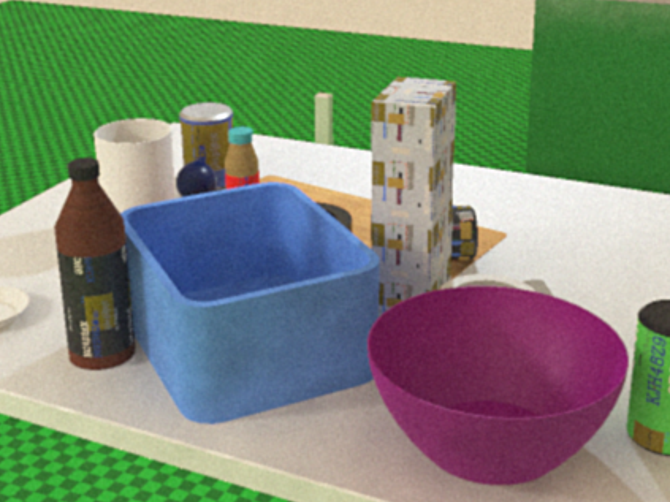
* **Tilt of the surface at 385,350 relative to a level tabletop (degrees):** 71
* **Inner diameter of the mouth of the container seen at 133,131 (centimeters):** 9.4
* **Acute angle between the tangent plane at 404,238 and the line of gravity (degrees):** 0
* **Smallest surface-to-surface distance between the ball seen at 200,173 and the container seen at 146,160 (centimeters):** 2.6
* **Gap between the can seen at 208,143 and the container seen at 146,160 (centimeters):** 8.1
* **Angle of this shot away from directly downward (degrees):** 65
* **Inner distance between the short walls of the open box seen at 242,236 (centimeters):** 23.4
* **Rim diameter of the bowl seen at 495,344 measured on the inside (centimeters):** 21.6
